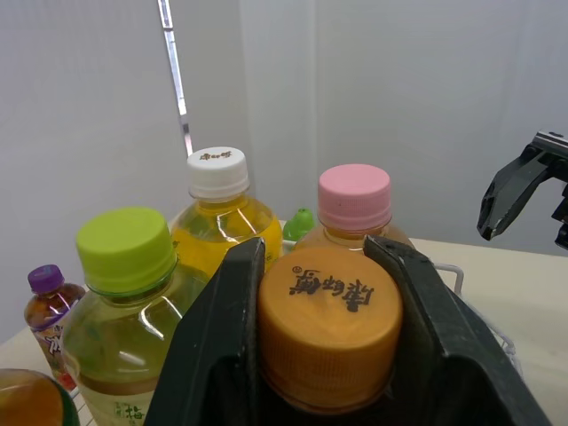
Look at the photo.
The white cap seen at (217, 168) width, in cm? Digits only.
2.9
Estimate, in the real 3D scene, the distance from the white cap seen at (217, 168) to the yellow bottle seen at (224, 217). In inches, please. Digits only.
1.1
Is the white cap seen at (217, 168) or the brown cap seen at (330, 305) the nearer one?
brown cap
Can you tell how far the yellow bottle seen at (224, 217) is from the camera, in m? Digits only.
0.182
